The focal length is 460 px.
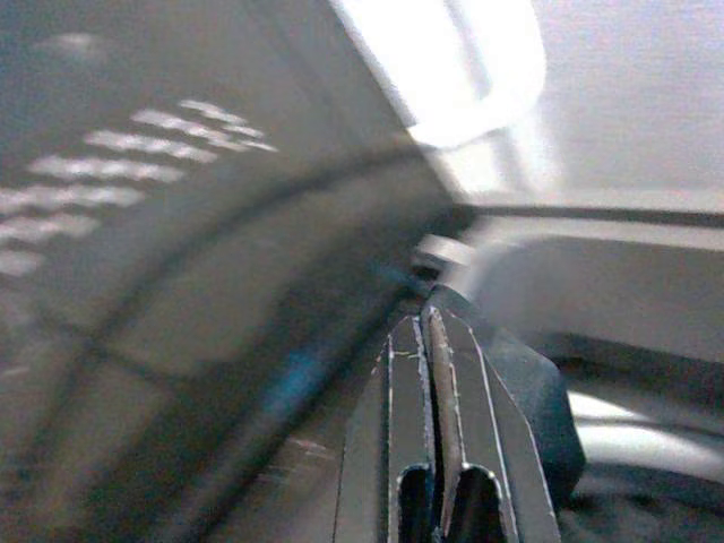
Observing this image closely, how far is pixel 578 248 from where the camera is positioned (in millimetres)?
236

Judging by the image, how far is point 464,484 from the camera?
0.06 m

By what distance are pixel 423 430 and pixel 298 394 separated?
19.4cm

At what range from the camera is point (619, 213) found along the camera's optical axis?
0.23 m

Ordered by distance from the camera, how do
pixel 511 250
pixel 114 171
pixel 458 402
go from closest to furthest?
pixel 458 402 < pixel 114 171 < pixel 511 250

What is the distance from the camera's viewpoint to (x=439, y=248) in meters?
0.28

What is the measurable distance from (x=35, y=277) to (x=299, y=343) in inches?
4.97

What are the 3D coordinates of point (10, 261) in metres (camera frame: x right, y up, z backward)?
(-0.141, 0.003, -0.181)

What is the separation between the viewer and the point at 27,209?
0.606ft

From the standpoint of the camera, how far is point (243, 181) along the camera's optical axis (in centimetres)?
23.4

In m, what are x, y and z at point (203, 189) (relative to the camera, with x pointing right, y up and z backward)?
(-0.079, 0.039, -0.223)

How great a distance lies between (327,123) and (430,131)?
7.5 centimetres

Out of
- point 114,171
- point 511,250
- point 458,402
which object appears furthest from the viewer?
point 511,250

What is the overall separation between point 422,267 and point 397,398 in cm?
21.4

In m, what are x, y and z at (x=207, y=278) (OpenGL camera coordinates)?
(-0.077, -0.004, -0.224)

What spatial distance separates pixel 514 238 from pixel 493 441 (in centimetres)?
21.3

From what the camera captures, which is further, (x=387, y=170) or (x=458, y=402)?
(x=387, y=170)

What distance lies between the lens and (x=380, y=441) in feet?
0.22

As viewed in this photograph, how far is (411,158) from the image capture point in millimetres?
290

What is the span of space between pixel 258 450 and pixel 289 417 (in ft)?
0.07

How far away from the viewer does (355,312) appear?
0.27 meters

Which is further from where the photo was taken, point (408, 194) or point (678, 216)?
point (408, 194)

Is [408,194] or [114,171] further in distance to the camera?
[408,194]
